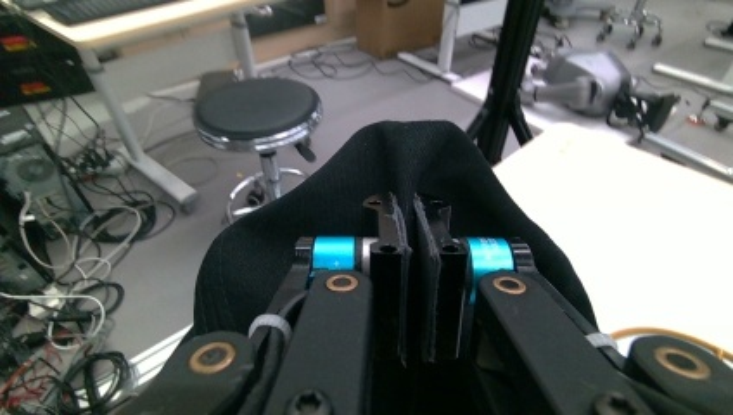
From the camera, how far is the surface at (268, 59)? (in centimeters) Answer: 238.8 centimetres
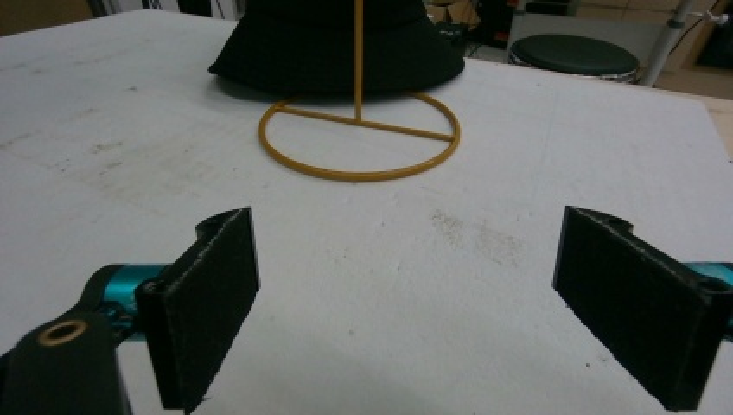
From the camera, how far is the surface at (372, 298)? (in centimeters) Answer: 17.0 centimetres
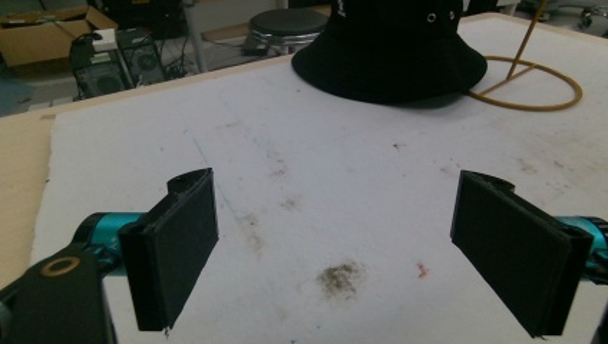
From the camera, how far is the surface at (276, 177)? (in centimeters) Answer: 27.5 centimetres
